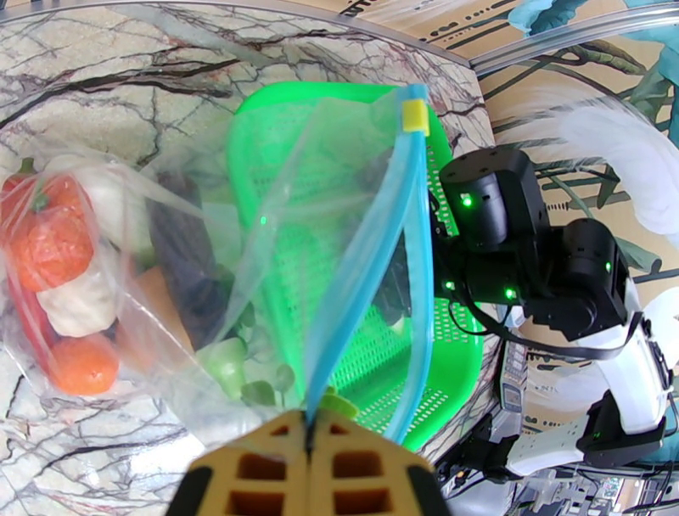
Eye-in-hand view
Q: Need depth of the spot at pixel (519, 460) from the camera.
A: Approx. 425 mm.
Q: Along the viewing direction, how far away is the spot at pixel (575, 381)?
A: Approx. 621 mm.
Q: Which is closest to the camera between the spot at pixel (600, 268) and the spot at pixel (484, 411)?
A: The spot at pixel (600, 268).
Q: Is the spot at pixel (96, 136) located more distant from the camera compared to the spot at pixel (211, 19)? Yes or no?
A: No.
